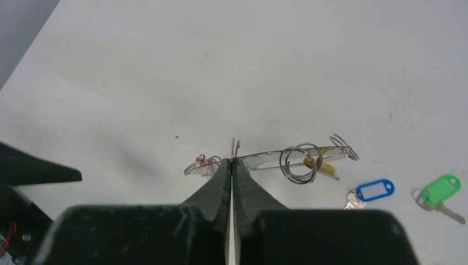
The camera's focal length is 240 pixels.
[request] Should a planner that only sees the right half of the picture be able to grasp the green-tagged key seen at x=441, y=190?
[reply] Yes.
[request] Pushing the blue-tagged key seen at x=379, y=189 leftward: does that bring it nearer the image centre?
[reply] Yes.
